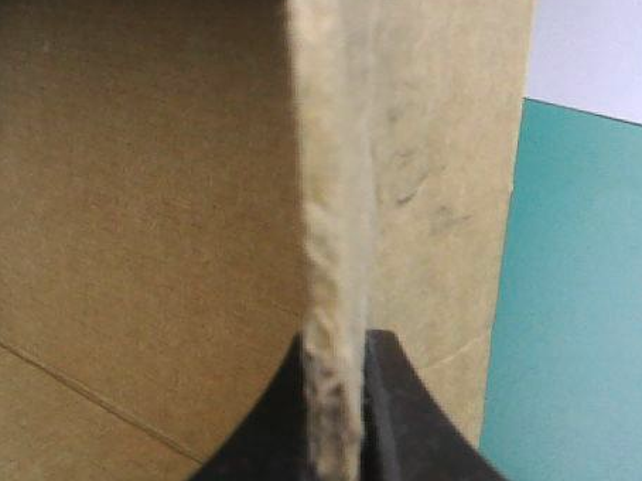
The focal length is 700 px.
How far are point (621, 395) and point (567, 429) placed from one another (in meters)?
0.04

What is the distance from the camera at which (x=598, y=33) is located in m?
1.71

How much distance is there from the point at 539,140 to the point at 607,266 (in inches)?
4.57

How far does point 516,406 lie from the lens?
1.400 ft

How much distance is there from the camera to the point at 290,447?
0.08 meters

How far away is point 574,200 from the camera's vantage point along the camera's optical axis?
0.49 m

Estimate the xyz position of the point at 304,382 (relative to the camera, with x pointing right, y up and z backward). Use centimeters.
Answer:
(-0.2, -2.0, -9.9)

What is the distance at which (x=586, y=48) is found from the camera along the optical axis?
169.5 centimetres

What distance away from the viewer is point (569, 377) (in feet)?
1.40

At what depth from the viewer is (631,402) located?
41.1 centimetres

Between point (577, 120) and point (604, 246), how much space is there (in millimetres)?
112

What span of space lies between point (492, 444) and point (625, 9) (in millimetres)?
1623

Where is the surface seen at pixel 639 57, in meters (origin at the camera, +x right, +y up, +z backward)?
(0.758, 0.436, -1.634)

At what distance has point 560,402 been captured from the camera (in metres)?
0.42

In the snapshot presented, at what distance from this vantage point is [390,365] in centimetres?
10.6

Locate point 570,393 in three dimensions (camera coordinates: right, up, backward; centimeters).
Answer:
(14.9, -9.1, -42.2)

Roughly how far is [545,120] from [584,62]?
1.28m

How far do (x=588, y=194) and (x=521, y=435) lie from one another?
0.18 m
